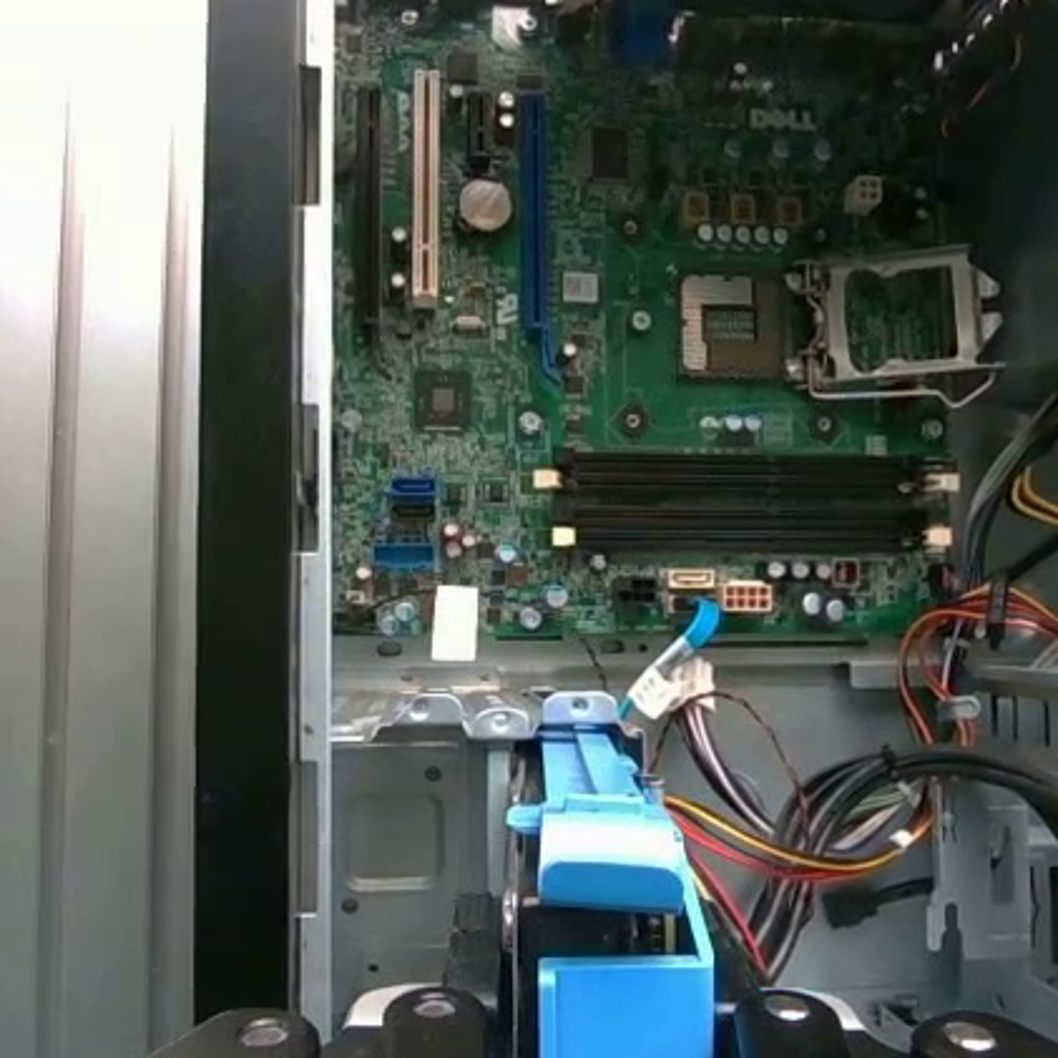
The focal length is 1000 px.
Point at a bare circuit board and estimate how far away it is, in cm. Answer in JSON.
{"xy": [591, 433], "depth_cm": 37.5}
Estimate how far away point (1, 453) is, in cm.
37.1
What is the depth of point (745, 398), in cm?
38.2
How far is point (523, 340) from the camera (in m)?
0.374
